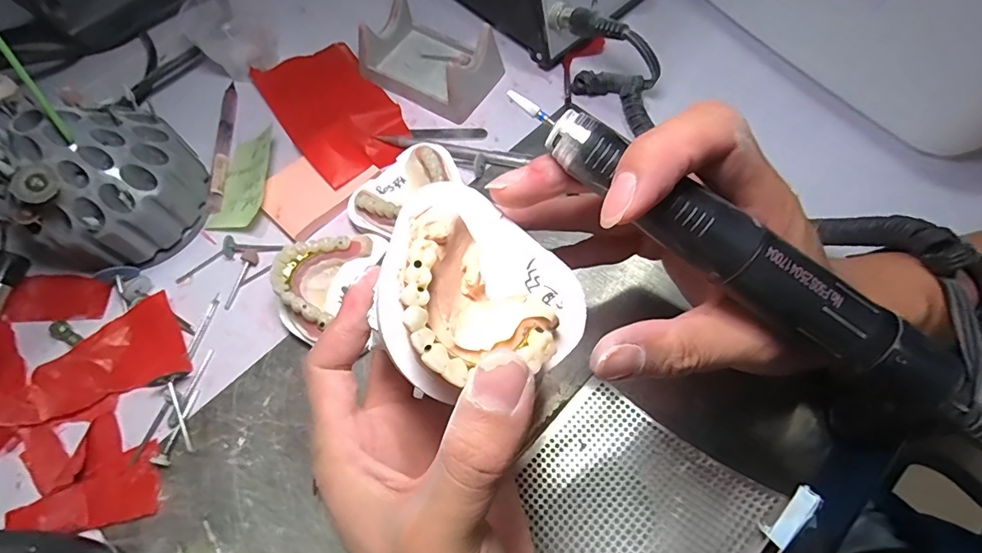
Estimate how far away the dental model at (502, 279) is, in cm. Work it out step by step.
Edges: (399, 212), (567, 355)
Physical span parallel to the image plane ≈ 7.7 cm
Span in pixels = √((567 - 399)² + (355 - 212)²) = 221 px
Focal length ≈ 470 px
Distance = focal length · physical span / span in pixels = 470 · 7.7 / 221 = 16.4 cm
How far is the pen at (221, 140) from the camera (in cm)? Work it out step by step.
Edges: (232, 82), (213, 213)
Physical span parallel to the image plane ≈ 9.9 cm
Span in pixels = √((232 - 213)² + (213 - 82)²) = 132 px
Distance = focal length · physical span / span in pixels = 470 · 9.9 / 132 = 35.2 cm
